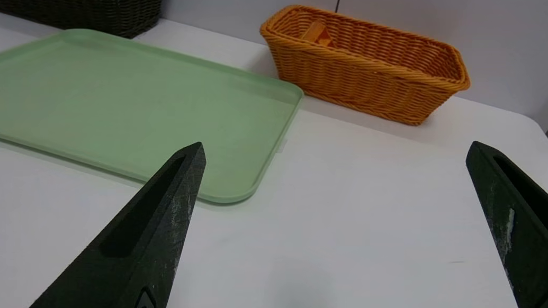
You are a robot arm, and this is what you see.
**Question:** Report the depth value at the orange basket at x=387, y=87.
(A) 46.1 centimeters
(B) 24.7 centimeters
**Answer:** A

